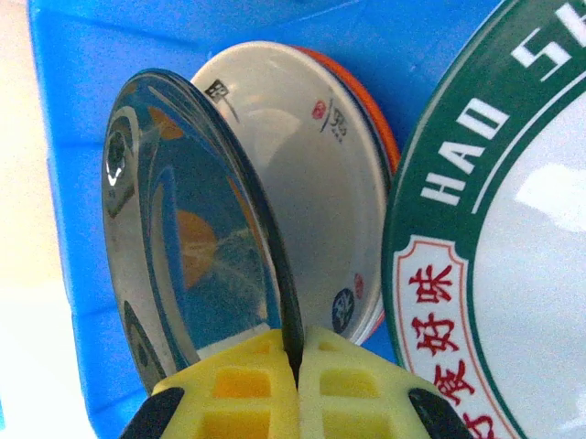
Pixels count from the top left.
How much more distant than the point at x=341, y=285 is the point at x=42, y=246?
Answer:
15.2 in
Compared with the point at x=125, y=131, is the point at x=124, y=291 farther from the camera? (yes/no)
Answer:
yes
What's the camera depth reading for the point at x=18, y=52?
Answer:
18.8 in
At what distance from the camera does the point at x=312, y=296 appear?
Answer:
6.3 in
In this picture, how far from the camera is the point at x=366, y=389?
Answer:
2.8 in
